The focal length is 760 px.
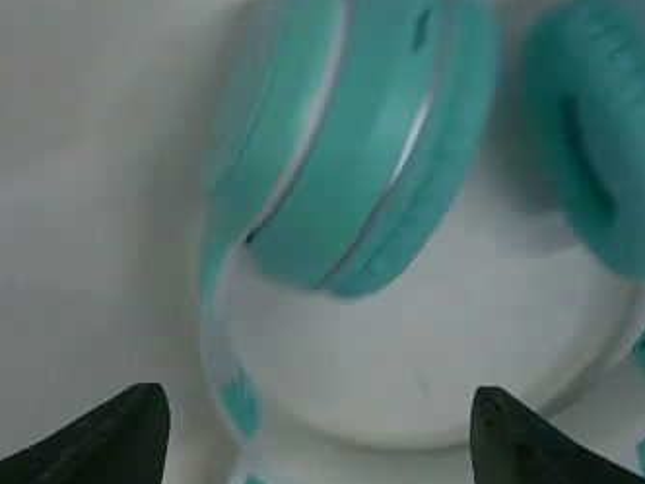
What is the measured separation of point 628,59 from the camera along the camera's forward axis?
186 mm

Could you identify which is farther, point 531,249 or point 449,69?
point 531,249

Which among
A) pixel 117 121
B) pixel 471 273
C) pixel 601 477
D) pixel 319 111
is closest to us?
pixel 601 477

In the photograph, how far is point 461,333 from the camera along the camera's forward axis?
0.895ft

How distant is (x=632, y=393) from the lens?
26.6cm

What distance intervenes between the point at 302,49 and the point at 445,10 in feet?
0.112

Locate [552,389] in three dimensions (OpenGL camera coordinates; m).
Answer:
(0.089, -0.057, -0.286)

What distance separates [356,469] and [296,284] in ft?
0.318

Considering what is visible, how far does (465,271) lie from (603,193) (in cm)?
6.2

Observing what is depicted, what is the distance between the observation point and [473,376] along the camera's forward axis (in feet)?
0.915

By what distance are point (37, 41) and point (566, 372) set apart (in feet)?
0.700

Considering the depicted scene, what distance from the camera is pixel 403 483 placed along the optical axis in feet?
0.877

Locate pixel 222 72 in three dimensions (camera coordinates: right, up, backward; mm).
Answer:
(-30, 50, -234)

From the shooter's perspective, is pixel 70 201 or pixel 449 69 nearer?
pixel 449 69

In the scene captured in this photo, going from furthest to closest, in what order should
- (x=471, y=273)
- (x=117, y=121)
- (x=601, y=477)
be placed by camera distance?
(x=471, y=273) → (x=117, y=121) → (x=601, y=477)

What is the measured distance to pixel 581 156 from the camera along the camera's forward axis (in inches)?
8.66

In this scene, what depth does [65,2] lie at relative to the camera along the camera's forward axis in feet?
0.726

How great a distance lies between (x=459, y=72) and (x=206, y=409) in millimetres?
150

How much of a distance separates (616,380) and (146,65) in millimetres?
196

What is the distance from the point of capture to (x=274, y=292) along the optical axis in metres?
0.256

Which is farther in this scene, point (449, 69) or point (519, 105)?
point (519, 105)

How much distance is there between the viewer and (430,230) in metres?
0.182

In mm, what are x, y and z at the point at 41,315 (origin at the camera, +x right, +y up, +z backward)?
(-90, -24, -245)
